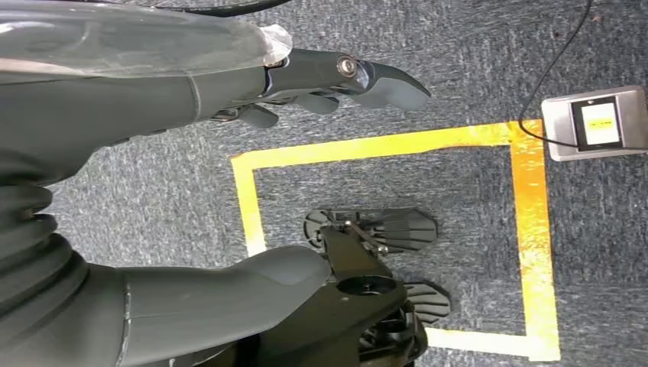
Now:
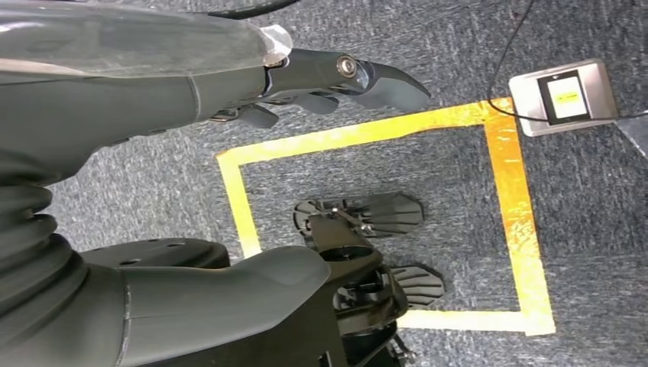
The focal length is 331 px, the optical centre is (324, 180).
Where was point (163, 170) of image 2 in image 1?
[175, 169]
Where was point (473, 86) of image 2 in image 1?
[503, 105]
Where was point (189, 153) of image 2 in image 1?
[203, 153]
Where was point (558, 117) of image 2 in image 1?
[588, 143]
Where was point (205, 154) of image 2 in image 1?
[220, 155]
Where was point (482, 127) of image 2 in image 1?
[508, 148]
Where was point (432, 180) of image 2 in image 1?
[449, 198]
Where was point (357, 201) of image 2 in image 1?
[370, 214]
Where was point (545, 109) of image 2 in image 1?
[575, 134]
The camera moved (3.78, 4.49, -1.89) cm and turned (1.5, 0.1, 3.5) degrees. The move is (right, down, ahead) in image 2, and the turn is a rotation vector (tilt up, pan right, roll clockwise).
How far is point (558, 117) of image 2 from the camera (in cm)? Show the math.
Match in image 1: (588, 143)
Lens distortion: small
Corrected for the turn = (588, 143) rotated by (-1.5, -0.1, -3.5) degrees = (584, 136)
Parallax in x = 584 - 558 = 26 px
Pixels from centre = 584 - 324 = 260 px
Depth = (focal length × move right - pixels from centre × move ahead) / parallax = (331 × 3.78 - 260 × (-1.89)) / 26 = (1251.18 - (-491.4)) / 26 = 1742.58 / 26 = 67.0 cm
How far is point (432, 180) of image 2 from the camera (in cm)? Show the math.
Match in image 1: (449, 198)
Lens distortion: small
Corrected for the turn = (449, 198) rotated by (-1.5, -0.1, -3.5) degrees = (450, 199)
Parallax in y = 199 - 180 = 19 px
Pixels from centre = 199 - 180 = 19 px
Depth = (focal length × move down - pixels from centre × move ahead) / parallax = (331 × 4.49 - 19 × (-1.89)) / 19 = (1486.19 - (-35.91)) / 19 = 1522.1 / 19 = 80.1 cm
